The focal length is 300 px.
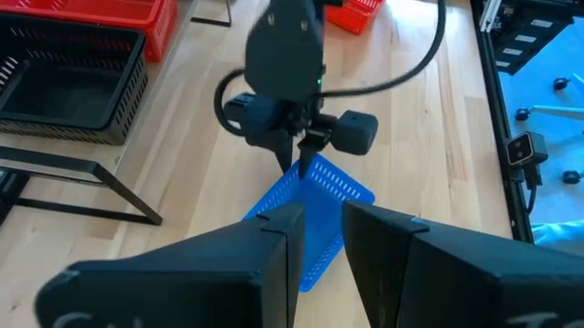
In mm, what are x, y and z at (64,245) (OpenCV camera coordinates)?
(-303, 103, 385)

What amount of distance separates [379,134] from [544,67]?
1.51 metres

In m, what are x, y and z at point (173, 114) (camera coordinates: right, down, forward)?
(-0.203, -0.090, 0.496)

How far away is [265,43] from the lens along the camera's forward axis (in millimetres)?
247

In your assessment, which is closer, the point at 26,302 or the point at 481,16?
the point at 26,302

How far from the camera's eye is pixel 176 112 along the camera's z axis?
0.50m

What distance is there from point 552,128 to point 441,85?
1192 mm

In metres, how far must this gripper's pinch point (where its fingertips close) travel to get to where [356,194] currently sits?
0.32

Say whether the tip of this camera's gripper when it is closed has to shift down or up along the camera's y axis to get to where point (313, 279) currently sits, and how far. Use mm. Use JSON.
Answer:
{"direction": "down", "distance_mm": 115}

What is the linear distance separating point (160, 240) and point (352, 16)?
21.76 inches

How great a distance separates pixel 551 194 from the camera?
120.1 cm

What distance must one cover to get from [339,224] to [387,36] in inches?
17.95

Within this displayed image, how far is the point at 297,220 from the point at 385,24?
0.71 m

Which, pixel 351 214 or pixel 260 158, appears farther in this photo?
pixel 260 158

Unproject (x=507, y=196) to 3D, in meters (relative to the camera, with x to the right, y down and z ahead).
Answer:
(0.354, 0.048, 0.484)

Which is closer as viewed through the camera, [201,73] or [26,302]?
[26,302]

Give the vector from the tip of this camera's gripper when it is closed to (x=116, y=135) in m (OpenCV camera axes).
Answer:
(-0.172, -0.048, 0.156)

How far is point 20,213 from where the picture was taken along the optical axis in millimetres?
400

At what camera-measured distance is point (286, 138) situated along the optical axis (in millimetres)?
310

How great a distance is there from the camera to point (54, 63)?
317 mm

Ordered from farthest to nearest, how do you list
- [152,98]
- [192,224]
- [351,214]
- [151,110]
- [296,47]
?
1. [151,110]
2. [192,224]
3. [152,98]
4. [296,47]
5. [351,214]

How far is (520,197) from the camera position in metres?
0.47

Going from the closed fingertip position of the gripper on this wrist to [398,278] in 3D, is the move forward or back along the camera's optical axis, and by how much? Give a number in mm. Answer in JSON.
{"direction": "back", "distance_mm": 46}

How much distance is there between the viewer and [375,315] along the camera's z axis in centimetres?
7.3

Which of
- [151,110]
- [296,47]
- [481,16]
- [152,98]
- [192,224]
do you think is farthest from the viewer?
[481,16]

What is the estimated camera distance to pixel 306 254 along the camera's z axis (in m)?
0.41

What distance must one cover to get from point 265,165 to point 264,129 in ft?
0.54
